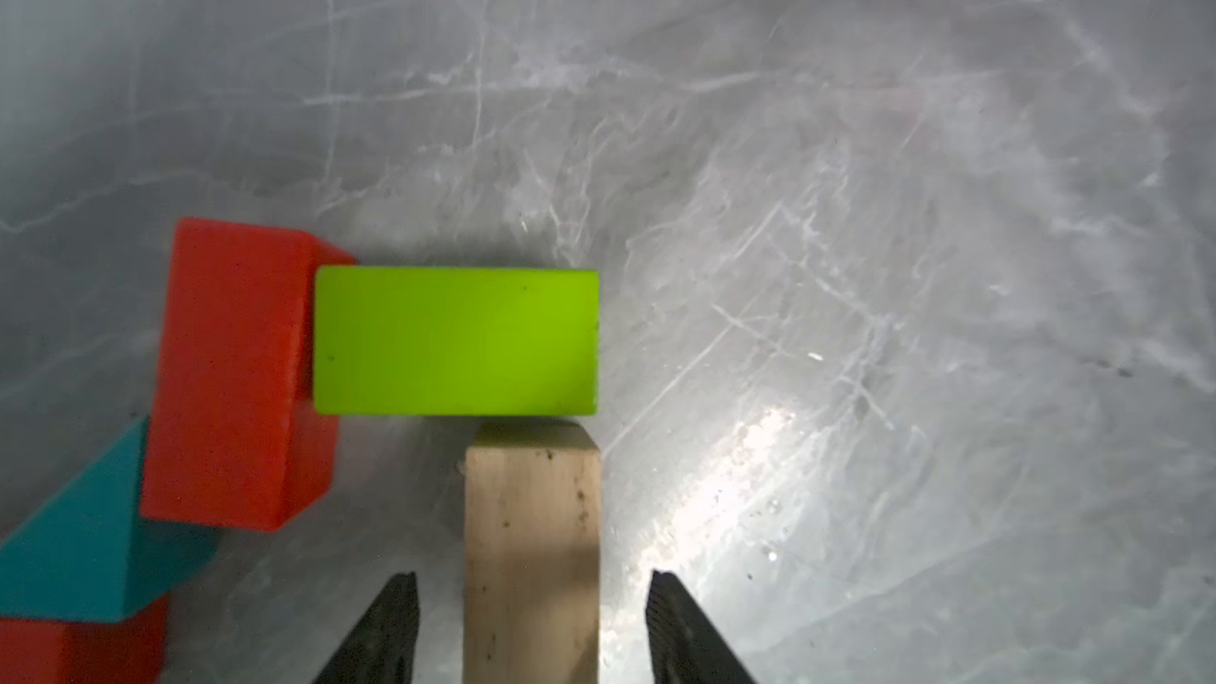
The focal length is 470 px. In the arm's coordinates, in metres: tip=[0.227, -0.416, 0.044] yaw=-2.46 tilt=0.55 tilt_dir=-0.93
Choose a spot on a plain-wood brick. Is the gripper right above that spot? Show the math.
Plain-wood brick: at (532, 563)
Going straight down, the gripper lands at: (550, 595)
Gap right in the image ≈ -0.003 m
Gap up in the image ≈ 0.009 m
Image right, in the arm's axes = (cos(yaw), sin(yaw)) = (cos(-2.46), sin(-2.46)) = (-0.777, -0.630)
Image up, in the arm's axes = (-sin(yaw), cos(yaw)) = (0.630, -0.777)
Move = gap right × image right + gap up × image up = -0.003 × (-0.777, -0.630) + 0.009 × (0.630, -0.777) = (0.008, -0.005) m
Target = tip + move = (0.227, -0.416) + (0.008, -0.005) = (0.235, -0.421) m
Distance to move = √(0.008² + (-0.005)²) = 0.009 m
Lined up (within 0.02 m)? 0.009 < 0.02, so yes
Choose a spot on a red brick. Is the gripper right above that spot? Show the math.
Red brick: at (233, 374)
Going straight down, the gripper lands at: (550, 595)
Gap right in the image ≈ -0.065 m
Gap up in the image ≈ 0.042 m
Image right, in the arm's axes = (cos(yaw), sin(yaw)) = (cos(-2.46), sin(-2.46)) = (-0.777, -0.630)
Image up, in the arm's axes = (-sin(yaw), cos(yaw)) = (0.630, -0.777)
Move = gap right × image right + gap up × image up = -0.065 × (-0.777, -0.630) + 0.042 × (0.630, -0.777) = (0.077, 0.008) m
Target = tip + move = (0.227, -0.416) + (0.077, 0.008) = (0.304, -0.408) m
Distance to move = √(0.077² + 0.008²) = 0.077 m
Lined up (within 0.02 m)? 0.077 ≥ 0.02, so no
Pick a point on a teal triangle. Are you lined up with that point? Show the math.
Teal triangle: at (73, 563)
Going straight down, the gripper lands at: (550, 595)
Gap right in the image ≈ -0.097 m
Gap up in the image ≈ 0.007 m
Image right, in the arm's axes = (cos(yaw), sin(yaw)) = (cos(-2.46), sin(-2.46)) = (-0.777, -0.630)
Image up, in the arm's axes = (-sin(yaw), cos(yaw)) = (0.630, -0.777)
Move = gap right × image right + gap up × image up = -0.097 × (-0.777, -0.630) + 0.007 × (0.630, -0.777) = (0.080, 0.056) m
Target = tip + move = (0.227, -0.416) + (0.080, 0.056) = (0.307, -0.360) m
Distance to move = √(0.080² + 0.056²) = 0.098 m
Lined up (within 0.02 m)? 0.098 ≥ 0.02, so no
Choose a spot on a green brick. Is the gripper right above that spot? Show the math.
Green brick: at (455, 341)
Going straight down, the gripper lands at: (550, 595)
Gap right in the image ≈ -0.019 m
Gap up in the image ≈ 0.048 m
Image right, in the arm's axes = (cos(yaw), sin(yaw)) = (cos(-2.46), sin(-2.46)) = (-0.777, -0.630)
Image up, in the arm's axes = (-sin(yaw), cos(yaw)) = (0.630, -0.777)
Move = gap right × image right + gap up × image up = -0.019 × (-0.777, -0.630) + 0.048 × (0.630, -0.777) = (0.045, -0.025) m
Target = tip + move = (0.227, -0.416) + (0.045, -0.025) = (0.272, -0.441) m
Distance to move = √(0.045² + (-0.025)²) = 0.051 m
Lined up (within 0.02 m)? 0.051 ≥ 0.02, so no
